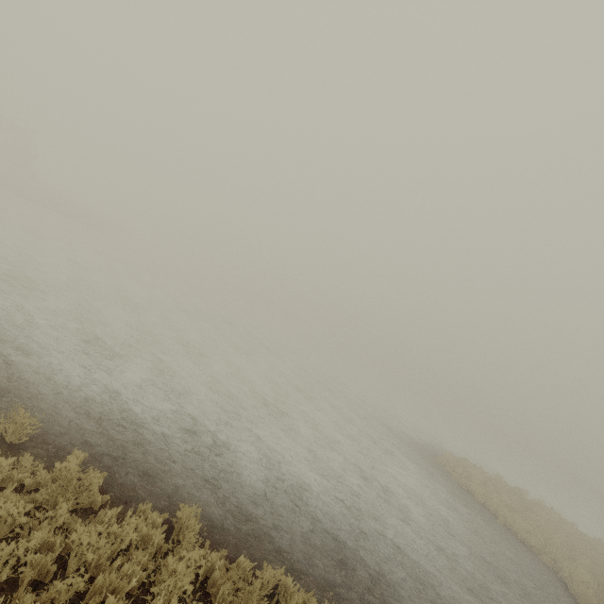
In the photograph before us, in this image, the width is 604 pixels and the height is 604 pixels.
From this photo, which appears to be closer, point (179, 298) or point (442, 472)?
point (442, 472)

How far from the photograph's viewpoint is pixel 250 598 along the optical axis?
484cm

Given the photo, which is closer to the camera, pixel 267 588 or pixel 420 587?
pixel 267 588

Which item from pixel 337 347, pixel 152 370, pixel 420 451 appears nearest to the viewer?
pixel 152 370

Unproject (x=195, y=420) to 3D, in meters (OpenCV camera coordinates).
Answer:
(-3.33, 3.71, 9.46)

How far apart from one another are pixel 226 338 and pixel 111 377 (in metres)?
12.2

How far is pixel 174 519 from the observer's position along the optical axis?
5.41 m

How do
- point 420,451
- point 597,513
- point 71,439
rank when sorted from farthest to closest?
point 597,513 > point 420,451 > point 71,439

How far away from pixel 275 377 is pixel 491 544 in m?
12.5

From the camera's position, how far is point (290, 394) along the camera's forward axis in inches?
674

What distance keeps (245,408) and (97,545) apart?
8.03 metres

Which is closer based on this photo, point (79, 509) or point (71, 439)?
point (79, 509)

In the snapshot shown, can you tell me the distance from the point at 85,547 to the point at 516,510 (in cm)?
2135

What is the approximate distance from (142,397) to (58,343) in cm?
331

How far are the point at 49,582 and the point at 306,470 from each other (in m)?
7.35

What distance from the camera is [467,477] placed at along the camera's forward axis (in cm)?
1786

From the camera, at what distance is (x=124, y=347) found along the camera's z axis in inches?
460

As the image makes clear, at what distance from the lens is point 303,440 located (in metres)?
12.2

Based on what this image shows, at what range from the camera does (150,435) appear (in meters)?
7.66
